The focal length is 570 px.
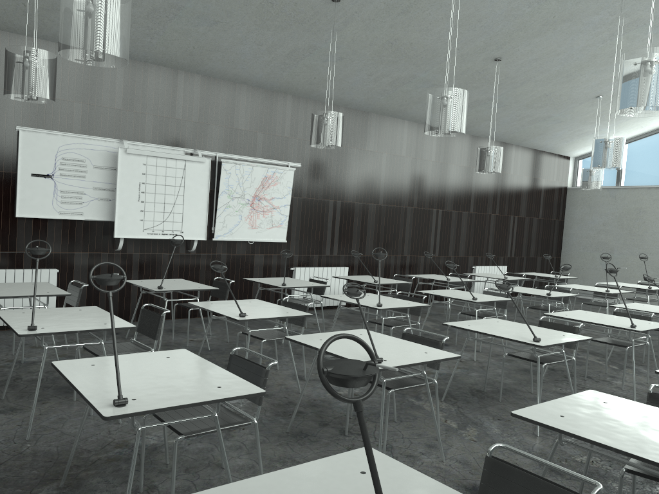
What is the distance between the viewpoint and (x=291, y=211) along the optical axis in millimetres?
8581

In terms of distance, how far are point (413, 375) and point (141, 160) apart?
4.81 meters

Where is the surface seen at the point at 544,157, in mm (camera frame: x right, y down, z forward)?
(4772, -1996, 12689)

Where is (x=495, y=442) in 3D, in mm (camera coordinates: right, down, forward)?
(1129, 1325, 3873)

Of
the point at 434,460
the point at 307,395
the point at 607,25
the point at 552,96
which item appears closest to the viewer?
the point at 434,460

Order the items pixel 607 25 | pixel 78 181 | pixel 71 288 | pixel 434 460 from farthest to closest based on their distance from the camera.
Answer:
pixel 607 25 > pixel 78 181 > pixel 71 288 > pixel 434 460

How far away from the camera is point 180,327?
7066 millimetres

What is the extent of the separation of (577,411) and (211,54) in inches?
242

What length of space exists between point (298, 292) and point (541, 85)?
5.14 m

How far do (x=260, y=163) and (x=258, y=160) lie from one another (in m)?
0.07

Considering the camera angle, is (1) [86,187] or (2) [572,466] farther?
(1) [86,187]

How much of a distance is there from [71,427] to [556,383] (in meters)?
4.22

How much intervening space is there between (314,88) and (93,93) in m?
3.07

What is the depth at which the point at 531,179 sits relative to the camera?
1244 centimetres

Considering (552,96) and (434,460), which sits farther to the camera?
(552,96)

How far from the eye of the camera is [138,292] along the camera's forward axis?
23.7 feet

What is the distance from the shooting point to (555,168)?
42.6 feet

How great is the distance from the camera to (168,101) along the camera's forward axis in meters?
7.32

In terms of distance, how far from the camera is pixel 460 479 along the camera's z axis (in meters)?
3.28

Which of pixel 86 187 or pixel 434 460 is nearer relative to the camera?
pixel 434 460

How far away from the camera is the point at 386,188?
32.1 ft

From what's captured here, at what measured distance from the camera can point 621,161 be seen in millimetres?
6699

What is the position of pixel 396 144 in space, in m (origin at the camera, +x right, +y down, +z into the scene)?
(1.15, -1.77, 9.85)
